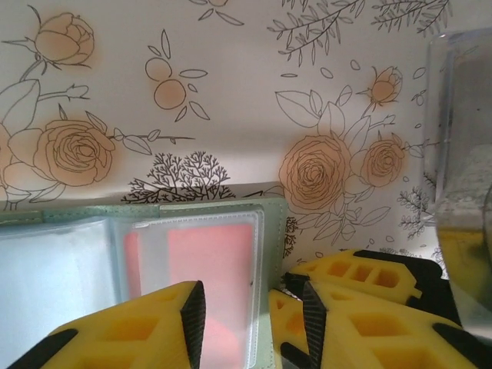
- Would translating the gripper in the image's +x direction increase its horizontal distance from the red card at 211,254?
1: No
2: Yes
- 2
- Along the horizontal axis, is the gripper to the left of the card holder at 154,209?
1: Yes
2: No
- 2
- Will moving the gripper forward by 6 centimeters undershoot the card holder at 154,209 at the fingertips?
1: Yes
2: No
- 2
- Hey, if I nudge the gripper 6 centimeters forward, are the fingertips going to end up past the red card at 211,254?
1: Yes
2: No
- 1
